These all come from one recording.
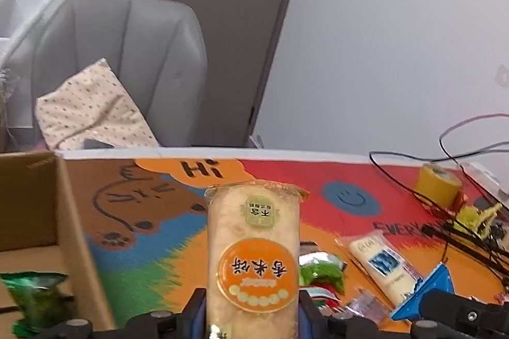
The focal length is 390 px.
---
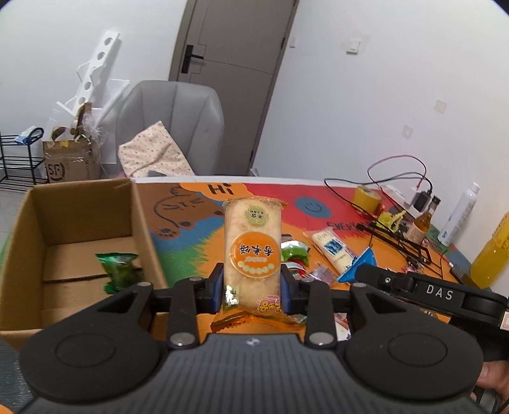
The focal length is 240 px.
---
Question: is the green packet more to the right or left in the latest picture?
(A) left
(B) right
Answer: (A) left

